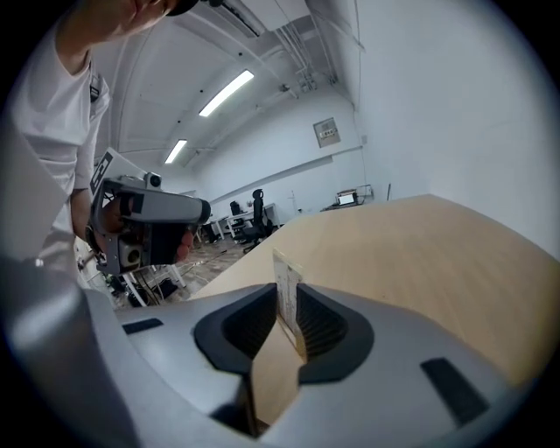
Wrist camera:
From the lens, point [234, 116] is about 2.73 m away.
In this photo, of point [280, 127] and point [197, 274], the more distant one is point [280, 127].
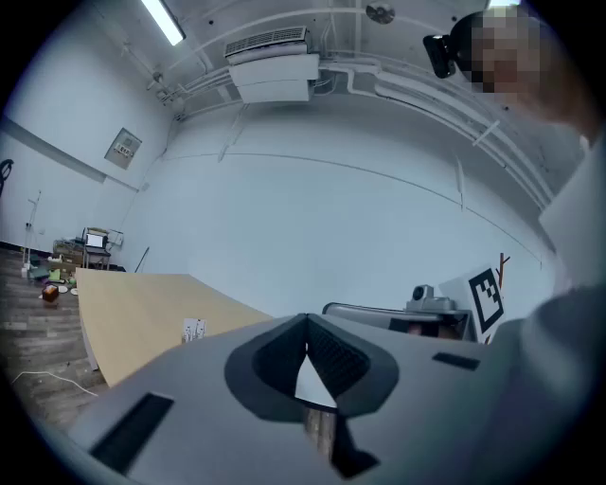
From the lens, point [269, 212] is about 1.19 m away.
